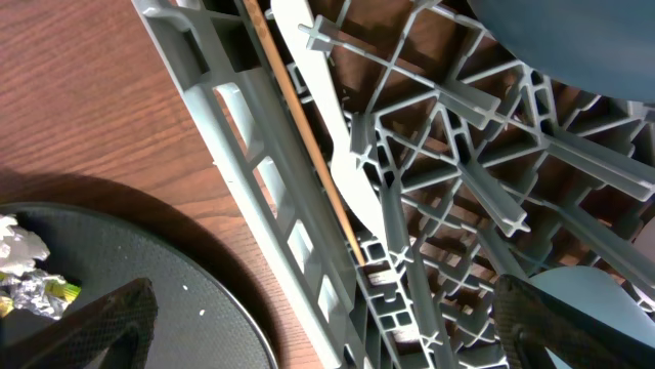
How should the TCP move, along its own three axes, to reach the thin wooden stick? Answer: left by 3.5cm, then up by 6.9cm, then forward by 14.2cm
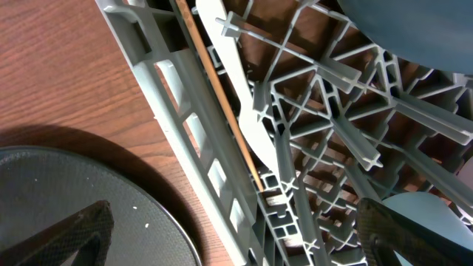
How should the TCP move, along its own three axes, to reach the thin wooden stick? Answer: left by 1.4cm, then up by 1.6cm, then forward by 13.4cm
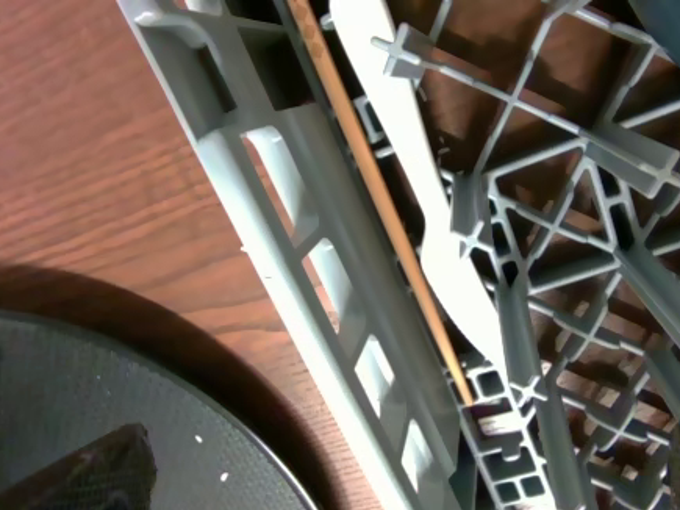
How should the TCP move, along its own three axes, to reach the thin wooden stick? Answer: left by 4.0cm, then up by 7.8cm, then forward by 14.4cm
